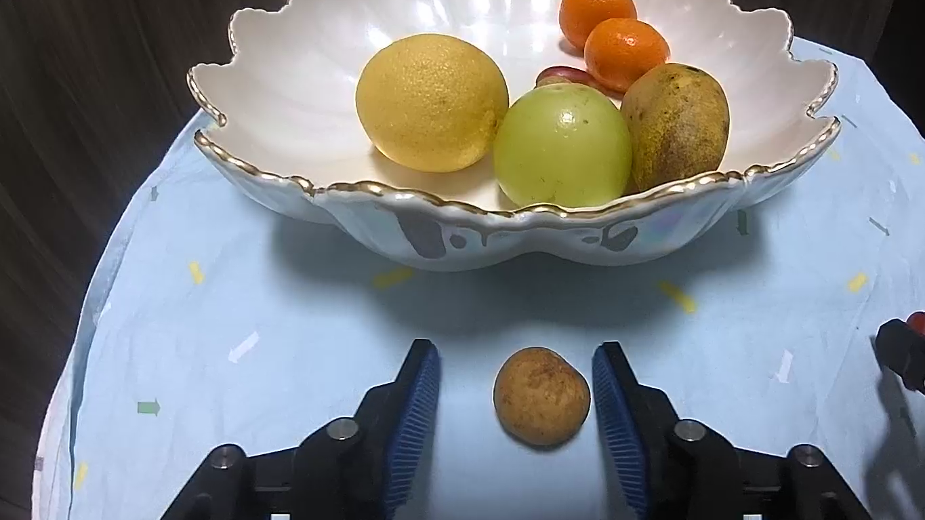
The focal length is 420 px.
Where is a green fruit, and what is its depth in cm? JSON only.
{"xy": [560, 146], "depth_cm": 12.2}
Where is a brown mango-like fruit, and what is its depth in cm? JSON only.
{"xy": [676, 123], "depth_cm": 11.7}
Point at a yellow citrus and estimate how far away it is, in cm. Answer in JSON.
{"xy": [430, 102], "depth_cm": 12.7}
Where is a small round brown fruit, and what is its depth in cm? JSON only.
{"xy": [542, 395], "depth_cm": 9.9}
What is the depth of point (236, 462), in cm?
6.2
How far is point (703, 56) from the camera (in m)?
0.204
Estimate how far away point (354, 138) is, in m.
0.178
